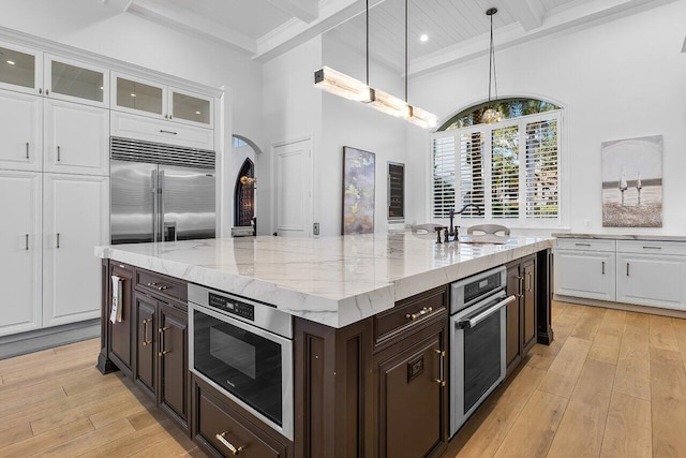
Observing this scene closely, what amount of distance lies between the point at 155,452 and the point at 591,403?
2.36 m

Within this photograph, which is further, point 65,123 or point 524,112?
point 524,112

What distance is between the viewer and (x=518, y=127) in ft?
17.3

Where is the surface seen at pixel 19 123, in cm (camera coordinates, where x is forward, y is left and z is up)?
(291, 271, 88)

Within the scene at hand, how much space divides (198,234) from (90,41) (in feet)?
7.71

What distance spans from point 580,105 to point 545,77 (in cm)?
66

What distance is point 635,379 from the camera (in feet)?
7.61

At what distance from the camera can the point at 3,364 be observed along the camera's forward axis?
8.55 ft

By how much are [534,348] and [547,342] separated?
0.15m

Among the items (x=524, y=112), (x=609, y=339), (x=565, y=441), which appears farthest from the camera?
(x=524, y=112)

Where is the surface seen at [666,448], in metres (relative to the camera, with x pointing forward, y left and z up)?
(1.63, -1.51, -1.03)

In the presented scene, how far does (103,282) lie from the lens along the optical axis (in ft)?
7.76

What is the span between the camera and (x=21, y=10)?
330 centimetres

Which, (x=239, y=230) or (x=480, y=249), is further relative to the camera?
(x=239, y=230)

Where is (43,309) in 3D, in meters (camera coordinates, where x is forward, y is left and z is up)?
(3.00, 2.59, -0.70)

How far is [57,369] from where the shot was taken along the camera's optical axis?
8.20 ft

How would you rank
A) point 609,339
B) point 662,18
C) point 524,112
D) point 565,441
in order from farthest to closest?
point 524,112 → point 662,18 → point 609,339 → point 565,441

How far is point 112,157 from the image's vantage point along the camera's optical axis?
3373 mm

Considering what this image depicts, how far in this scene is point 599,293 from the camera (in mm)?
4160

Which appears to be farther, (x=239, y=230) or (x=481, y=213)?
(x=481, y=213)

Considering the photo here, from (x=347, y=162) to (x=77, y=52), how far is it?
3258 millimetres

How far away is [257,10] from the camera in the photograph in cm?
440

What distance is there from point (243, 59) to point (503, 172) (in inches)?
170
